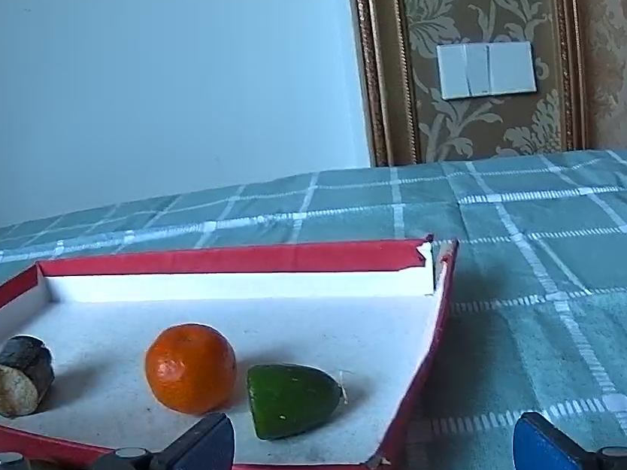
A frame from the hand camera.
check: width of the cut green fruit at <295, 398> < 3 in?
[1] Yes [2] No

1

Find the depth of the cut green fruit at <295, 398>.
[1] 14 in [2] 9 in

2

